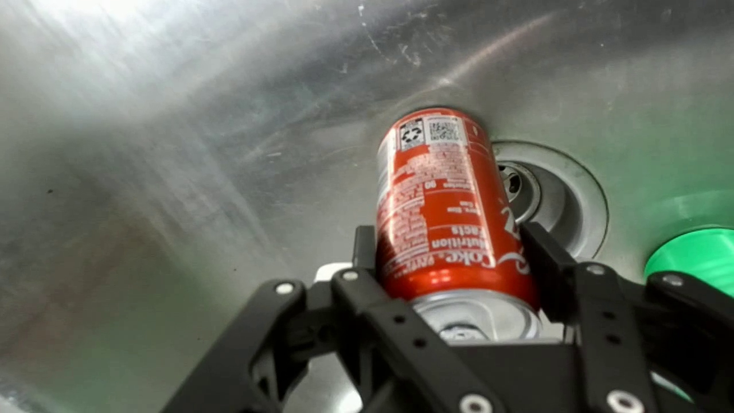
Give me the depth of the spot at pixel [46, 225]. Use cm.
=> Its depth is about 17.4 centimeters.
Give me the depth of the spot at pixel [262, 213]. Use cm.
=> Its depth is about 23.7 centimeters.
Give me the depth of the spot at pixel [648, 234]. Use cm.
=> Its depth is about 22.0 centimeters.
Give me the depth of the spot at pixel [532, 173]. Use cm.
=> Its depth is about 22.0 centimeters.
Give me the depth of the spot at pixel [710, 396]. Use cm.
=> Its depth is about 10.3 centimeters.
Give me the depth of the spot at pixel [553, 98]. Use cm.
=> Its depth is about 18.8 centimeters.
